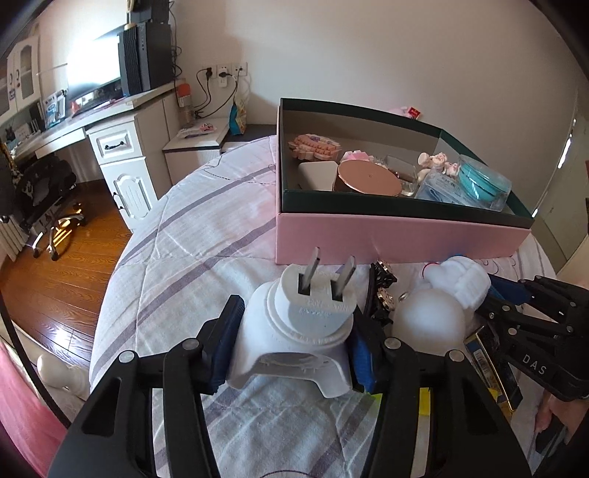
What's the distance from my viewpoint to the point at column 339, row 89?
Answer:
41.3 inches.
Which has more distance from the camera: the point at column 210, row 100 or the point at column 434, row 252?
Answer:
The point at column 210, row 100.
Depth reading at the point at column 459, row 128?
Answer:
44.8 inches.
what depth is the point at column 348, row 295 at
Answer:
3.1 inches.
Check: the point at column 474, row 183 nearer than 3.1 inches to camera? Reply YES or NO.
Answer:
NO.
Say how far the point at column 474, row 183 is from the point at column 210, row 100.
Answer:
52.2 inches.
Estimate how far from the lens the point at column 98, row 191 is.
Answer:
53.3 inches.
